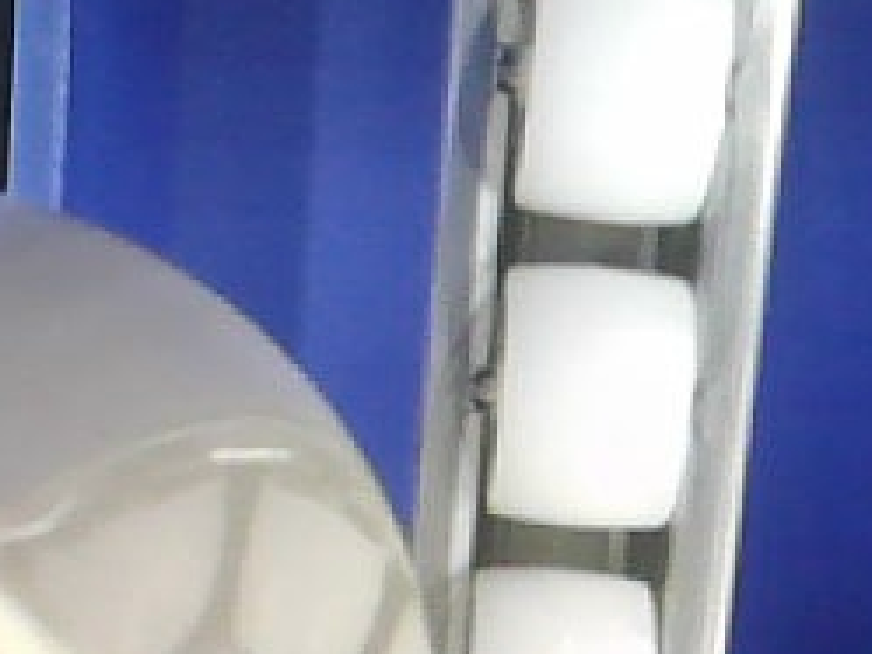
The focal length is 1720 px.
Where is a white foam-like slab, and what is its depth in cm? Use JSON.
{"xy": [600, 337], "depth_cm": 20.7}
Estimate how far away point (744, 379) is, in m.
0.228
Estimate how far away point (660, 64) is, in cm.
20.3
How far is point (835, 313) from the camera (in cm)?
68.7
